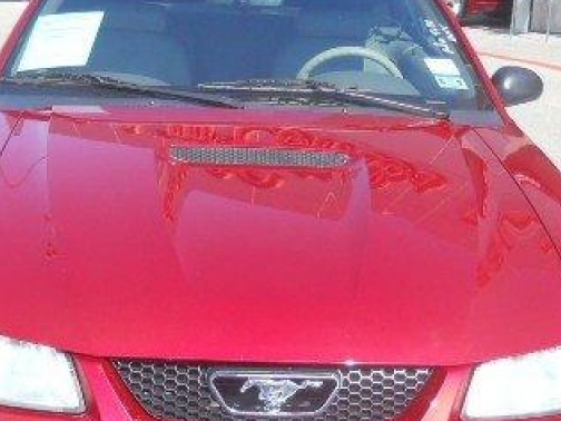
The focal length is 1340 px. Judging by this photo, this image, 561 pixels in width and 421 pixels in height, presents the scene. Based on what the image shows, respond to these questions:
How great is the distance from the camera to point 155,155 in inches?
139

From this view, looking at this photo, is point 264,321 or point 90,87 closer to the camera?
point 264,321

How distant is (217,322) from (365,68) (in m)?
1.86

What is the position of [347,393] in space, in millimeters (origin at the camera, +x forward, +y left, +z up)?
(2763, -139, -377)

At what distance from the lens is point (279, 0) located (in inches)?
179

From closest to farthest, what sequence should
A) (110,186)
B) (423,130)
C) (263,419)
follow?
(263,419) → (110,186) → (423,130)

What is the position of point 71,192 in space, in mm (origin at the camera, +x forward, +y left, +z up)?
(3278, 513, 45)

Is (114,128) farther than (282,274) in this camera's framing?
Yes

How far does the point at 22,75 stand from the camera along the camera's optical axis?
4.24 m

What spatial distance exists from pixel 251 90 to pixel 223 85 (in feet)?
0.37

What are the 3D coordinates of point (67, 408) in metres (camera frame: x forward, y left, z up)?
(2.73, 0.44, -0.41)

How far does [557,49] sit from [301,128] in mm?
10740

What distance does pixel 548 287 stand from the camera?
302 cm

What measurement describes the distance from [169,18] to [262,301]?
1.87m

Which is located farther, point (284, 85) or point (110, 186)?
point (284, 85)

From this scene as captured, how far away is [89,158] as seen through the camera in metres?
3.50

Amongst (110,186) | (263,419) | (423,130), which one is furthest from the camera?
(423,130)

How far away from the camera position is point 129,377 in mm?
2751

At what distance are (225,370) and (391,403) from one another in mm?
353

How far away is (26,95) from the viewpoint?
408 cm

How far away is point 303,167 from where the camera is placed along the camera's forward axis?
352 cm

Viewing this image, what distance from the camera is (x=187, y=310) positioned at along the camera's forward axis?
9.13 ft

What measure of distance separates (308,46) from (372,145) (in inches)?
32.8
